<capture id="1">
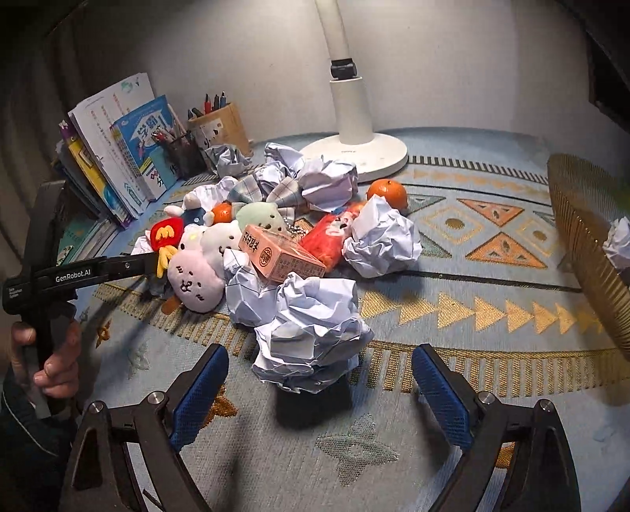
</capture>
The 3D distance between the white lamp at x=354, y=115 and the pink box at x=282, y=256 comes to 26.2cm.
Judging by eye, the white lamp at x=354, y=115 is 27.5cm from the camera.
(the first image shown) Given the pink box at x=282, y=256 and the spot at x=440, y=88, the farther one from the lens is the spot at x=440, y=88.
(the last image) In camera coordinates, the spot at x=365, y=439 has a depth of 11.0cm.
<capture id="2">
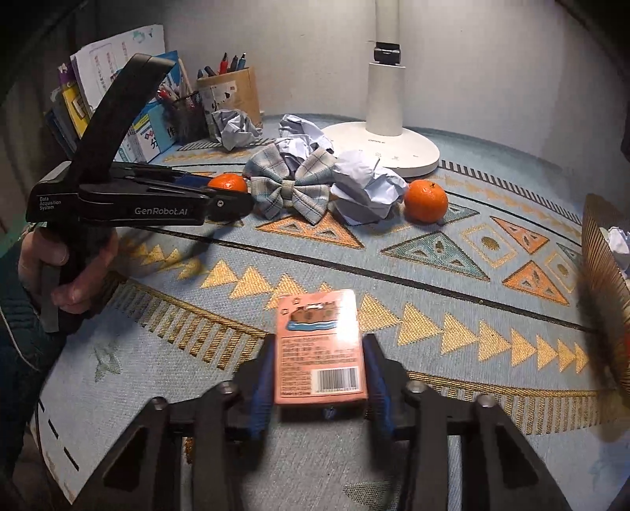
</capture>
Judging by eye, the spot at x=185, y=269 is 16.9cm from the camera.
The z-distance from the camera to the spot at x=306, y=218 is 18.9cm.
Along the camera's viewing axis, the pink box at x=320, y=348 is 10.7cm out.
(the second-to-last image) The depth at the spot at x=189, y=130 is 37.1cm.
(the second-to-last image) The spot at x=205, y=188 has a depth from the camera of 25.8cm.
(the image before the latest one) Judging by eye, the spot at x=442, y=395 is 7.7cm from the camera.
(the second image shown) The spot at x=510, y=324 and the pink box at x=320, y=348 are 13.2cm apart.
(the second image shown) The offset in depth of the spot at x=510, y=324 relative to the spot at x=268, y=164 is -6.2cm.
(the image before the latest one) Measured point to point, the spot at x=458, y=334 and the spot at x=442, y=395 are 7.3cm apart.
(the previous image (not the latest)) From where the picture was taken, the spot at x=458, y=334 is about 13.5cm away.
